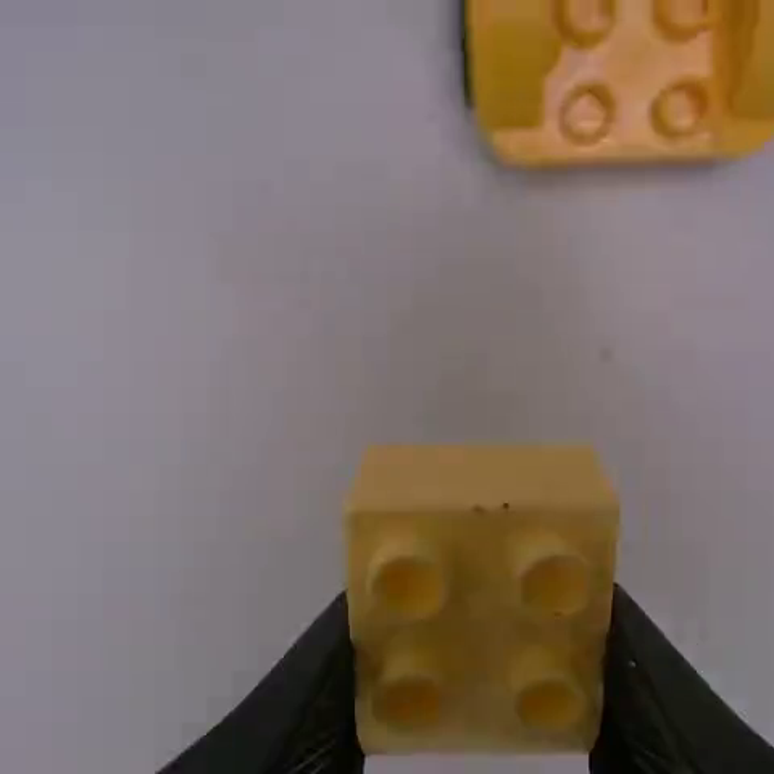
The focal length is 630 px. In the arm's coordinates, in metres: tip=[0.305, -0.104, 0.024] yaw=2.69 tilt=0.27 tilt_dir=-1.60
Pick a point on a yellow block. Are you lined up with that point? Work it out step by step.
Yellow block: pixel (481, 486)
Going straight down, the gripper lands at: (481, 621)
Offset right in the picture ≈ 0.001 m
Offset up in the picture ≈ 0.025 m
Picture right, in the arm's axes = (cos(yaw), sin(yaw)) = (cos(2.69), sin(2.69)) = (-0.900, 0.436)
Picture up, in the arm's axes = (-sin(yaw), cos(yaw)) = (-0.436, -0.900)
Move = offset right × picture right + offset up × picture up = 0.001 × (-0.900, 0.436) + 0.025 × (-0.436, -0.900) = (-0.012, -0.022) m
Target = tip + move = (0.305, -0.104) + (-0.012, -0.022) = (0.293, -0.126) m
Length of the move = √((-0.012)² + (-0.022)²) = 0.025 m
Lined up (within 0.02 m)? 0.025 ≥ 0.02, so no
